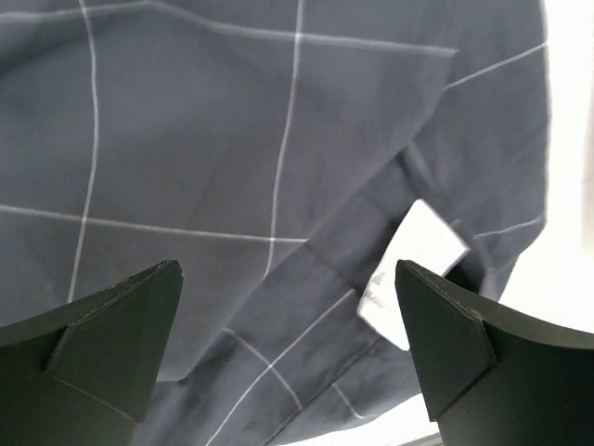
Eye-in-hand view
[request] left/right distance from the fingertips to the pillowcase near (232, 140)
(in mm) No need to be exact.
[reply] 27 millimetres to the left
[request] How much distance separates the camera from the white label near (422, 238)? (in mm) No need to be exact.
[reply] approx. 214 millimetres
[request] How far forward of the tool tip is the pillowcase near (232, 140), along the tool axis? (in mm) No need to be exact.
[reply] approx. 63 millimetres
[request] How far apart sideways are the gripper tips and the white label near (422, 238), and in what direction? (in mm) No need to be exact.
[reply] 79 millimetres to the right
